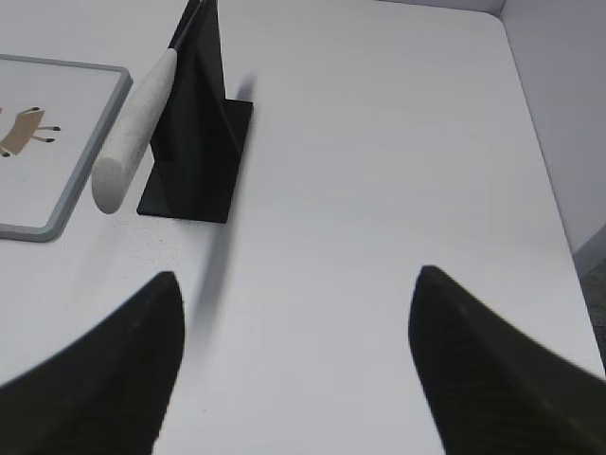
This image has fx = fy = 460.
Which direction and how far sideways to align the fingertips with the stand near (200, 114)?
My estimate is 7.9 cm to the left.
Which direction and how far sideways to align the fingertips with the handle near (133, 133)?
My estimate is 9.2 cm to the left.
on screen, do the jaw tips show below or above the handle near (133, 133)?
The jaw tips appear below the handle near (133, 133) in the image.
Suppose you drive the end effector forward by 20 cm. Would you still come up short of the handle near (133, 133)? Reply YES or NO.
NO
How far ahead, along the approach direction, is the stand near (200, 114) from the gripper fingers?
Roughly 29.1 cm ahead of the tips.
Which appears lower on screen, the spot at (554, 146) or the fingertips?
In the image, the fingertips appear lower than the spot at (554, 146).
